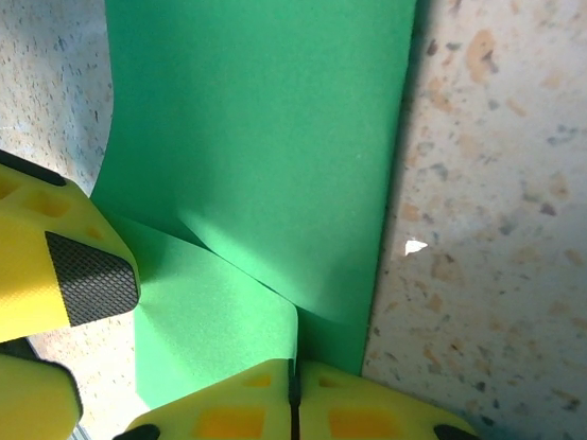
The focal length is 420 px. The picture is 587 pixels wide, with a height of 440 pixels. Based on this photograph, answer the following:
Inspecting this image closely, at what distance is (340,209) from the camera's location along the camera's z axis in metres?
0.07

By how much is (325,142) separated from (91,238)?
6.7 cm

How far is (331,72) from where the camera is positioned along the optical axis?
0.07 meters

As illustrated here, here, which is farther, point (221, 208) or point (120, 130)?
point (120, 130)

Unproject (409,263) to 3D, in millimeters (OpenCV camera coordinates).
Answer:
(19, 7, 67)

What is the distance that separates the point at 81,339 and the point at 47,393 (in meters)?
0.18

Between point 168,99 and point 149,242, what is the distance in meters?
0.04

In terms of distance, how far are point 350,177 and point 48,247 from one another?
77mm

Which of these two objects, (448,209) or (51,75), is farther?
(51,75)

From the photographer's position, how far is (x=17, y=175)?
11.1 cm

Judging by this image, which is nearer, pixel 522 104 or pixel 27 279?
pixel 522 104

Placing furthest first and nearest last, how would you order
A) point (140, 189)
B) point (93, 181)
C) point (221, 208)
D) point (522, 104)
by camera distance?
point (93, 181) > point (140, 189) > point (221, 208) > point (522, 104)

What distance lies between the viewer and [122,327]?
171 mm

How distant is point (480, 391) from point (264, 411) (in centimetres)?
3.4

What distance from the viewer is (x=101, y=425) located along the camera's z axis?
250 mm

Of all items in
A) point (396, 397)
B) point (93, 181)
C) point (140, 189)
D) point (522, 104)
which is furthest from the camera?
point (93, 181)

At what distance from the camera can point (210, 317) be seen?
0.11 m

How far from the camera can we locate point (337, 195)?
0.235ft

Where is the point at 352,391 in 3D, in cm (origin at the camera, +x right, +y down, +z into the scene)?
(1.1, 3.0, 7.3)

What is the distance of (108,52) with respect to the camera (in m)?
0.12

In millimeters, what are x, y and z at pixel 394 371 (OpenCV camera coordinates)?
(18, 27, 75)

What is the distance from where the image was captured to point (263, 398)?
7.1 cm

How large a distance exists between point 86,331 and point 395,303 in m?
0.20
